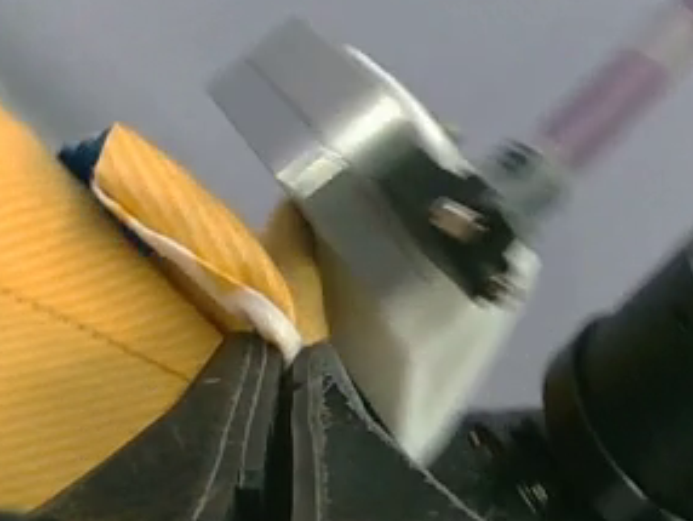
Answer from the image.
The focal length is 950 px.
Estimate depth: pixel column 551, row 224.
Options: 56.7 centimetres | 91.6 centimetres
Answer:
56.7 centimetres
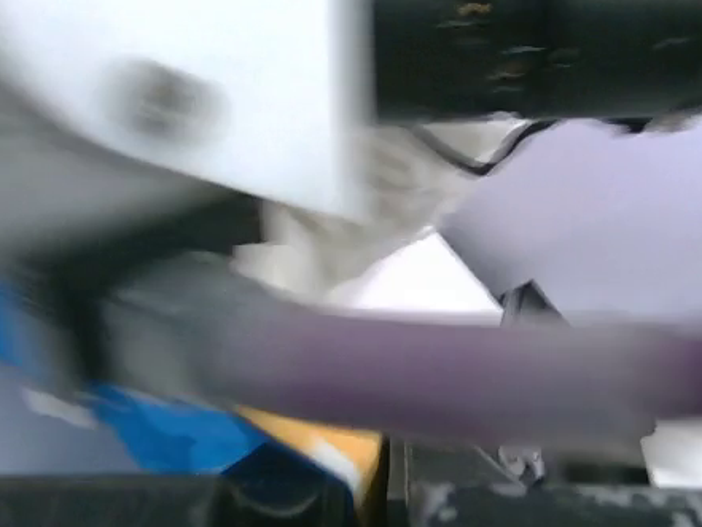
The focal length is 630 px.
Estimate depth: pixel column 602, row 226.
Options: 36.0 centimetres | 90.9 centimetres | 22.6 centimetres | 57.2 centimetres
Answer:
57.2 centimetres
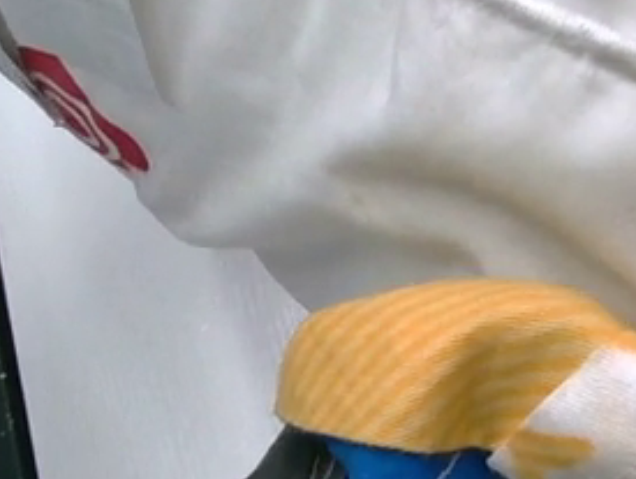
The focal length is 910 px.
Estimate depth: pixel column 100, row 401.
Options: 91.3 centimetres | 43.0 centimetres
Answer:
43.0 centimetres
